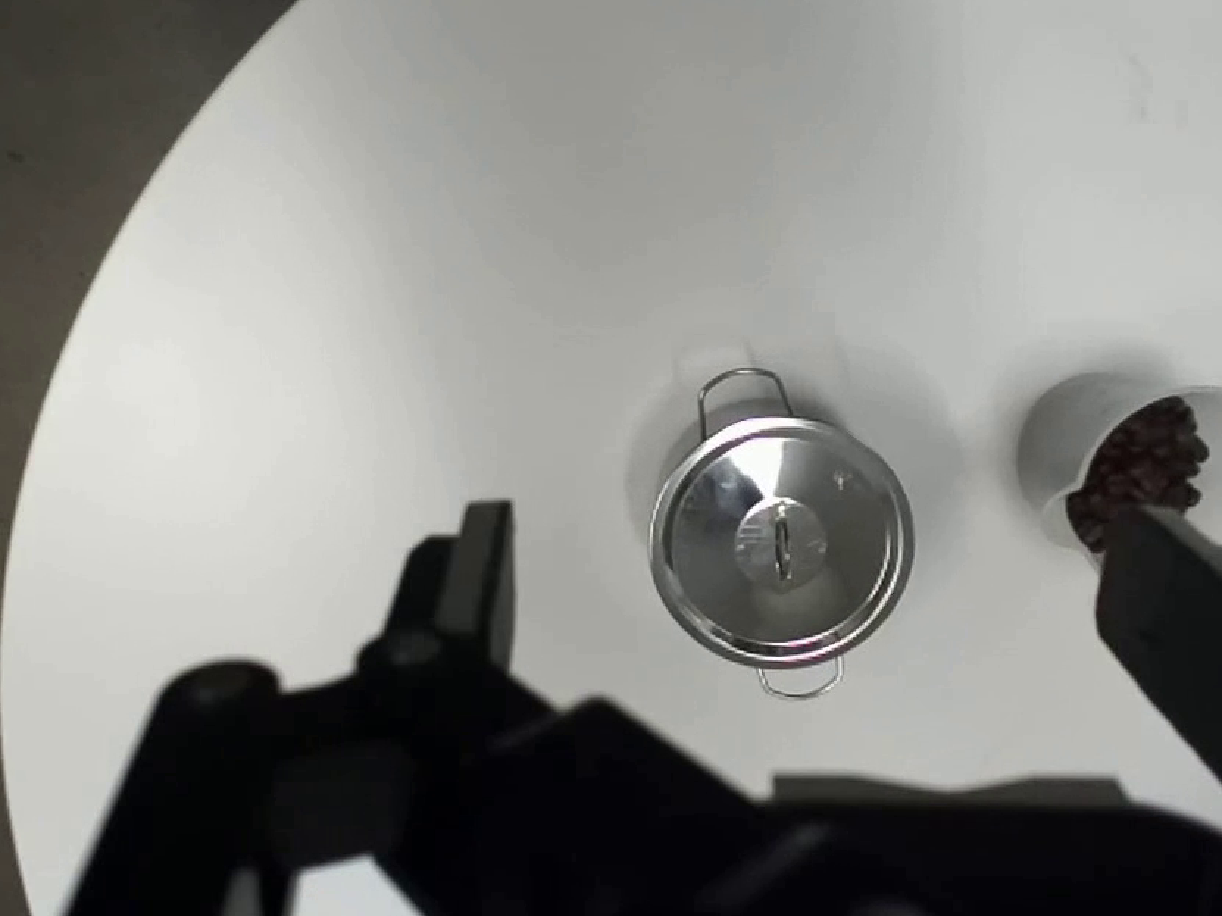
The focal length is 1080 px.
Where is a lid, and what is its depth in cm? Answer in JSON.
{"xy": [712, 549], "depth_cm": 42.3}
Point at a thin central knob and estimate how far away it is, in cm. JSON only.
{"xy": [781, 541], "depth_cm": 41.9}
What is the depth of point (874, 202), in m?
0.463
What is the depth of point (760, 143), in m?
0.460
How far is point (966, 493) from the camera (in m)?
0.484
